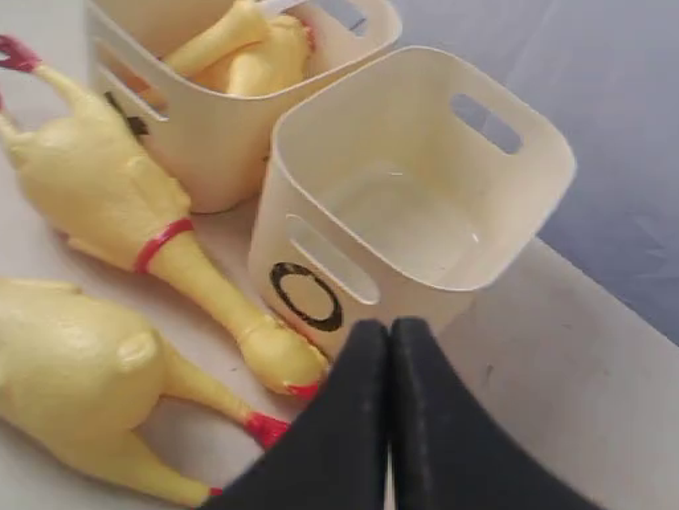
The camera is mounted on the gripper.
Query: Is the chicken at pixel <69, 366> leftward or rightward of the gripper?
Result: Left
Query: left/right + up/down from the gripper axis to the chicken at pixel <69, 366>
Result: Left by 17 cm / down by 15 cm
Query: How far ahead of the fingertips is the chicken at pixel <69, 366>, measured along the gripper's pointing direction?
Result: 21 cm
